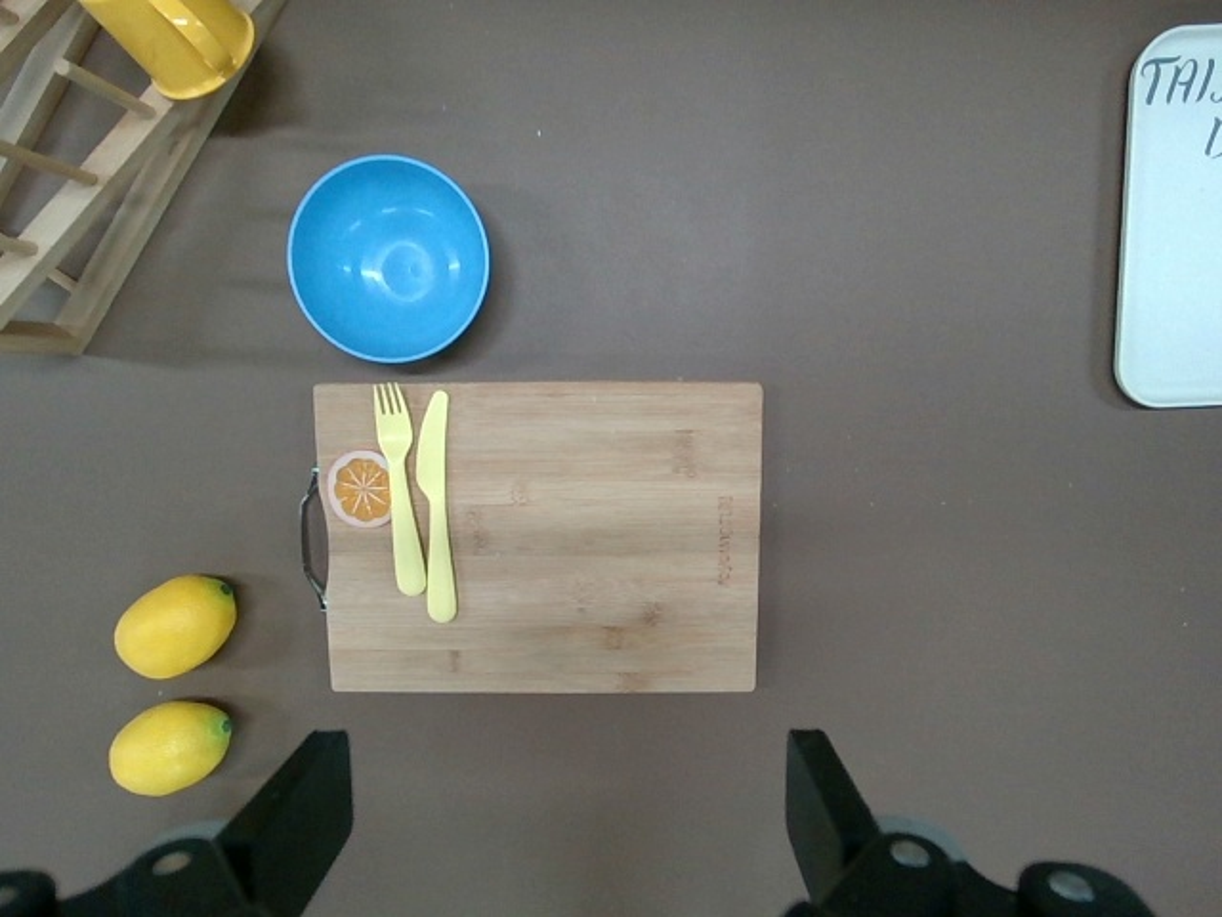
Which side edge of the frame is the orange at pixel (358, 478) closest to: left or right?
Left.
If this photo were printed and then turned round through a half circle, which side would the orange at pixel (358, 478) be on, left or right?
Right.
